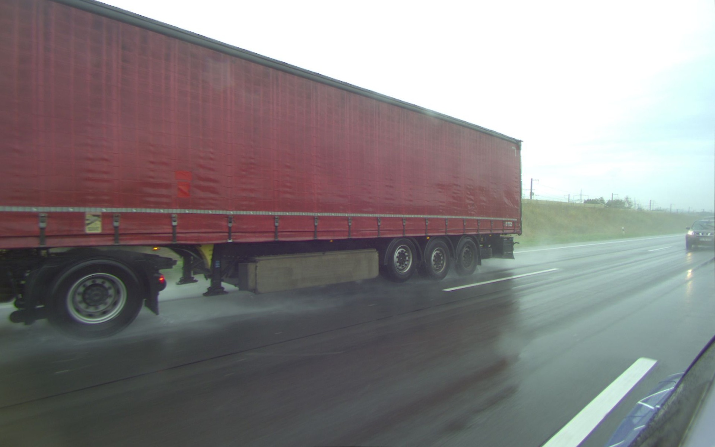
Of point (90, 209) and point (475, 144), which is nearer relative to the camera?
point (90, 209)

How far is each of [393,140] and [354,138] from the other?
1173 mm

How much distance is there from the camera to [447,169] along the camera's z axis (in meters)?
9.16

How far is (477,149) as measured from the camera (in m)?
10.0

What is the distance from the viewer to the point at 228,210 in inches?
217

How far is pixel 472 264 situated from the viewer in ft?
32.2

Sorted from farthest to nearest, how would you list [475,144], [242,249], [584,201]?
[584,201]
[475,144]
[242,249]

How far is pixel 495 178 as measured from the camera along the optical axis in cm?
1068

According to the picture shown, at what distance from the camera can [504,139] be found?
1102 centimetres

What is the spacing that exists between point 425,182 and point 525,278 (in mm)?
3272

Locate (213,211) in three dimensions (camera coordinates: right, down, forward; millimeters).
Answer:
(-2023, -117, 5366)

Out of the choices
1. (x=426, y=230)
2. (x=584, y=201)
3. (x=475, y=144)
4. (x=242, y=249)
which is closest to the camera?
(x=242, y=249)

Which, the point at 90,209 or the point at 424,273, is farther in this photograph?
the point at 424,273

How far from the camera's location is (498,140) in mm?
10730

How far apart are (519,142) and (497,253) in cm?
342

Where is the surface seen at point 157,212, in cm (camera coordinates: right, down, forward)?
(-260, -9, 493)

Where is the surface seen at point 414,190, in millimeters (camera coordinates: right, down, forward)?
(1400, -612, 8343)

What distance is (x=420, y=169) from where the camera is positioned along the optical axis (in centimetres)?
850

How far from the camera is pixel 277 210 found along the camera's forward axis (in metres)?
6.05

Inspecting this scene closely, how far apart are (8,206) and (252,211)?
2.79 metres

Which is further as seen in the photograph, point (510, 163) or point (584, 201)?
point (584, 201)

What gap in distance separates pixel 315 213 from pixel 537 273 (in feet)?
22.0

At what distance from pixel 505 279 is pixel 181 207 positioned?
23.1ft
